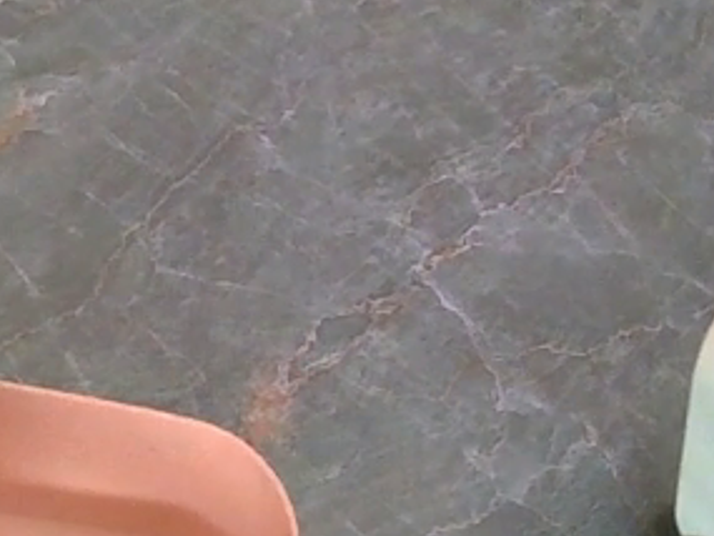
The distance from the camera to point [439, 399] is 24.6 cm.
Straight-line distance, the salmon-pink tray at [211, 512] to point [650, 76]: 23.3 cm.
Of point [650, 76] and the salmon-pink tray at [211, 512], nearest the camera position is the salmon-pink tray at [211, 512].
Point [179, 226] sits 25.0 cm from the camera.
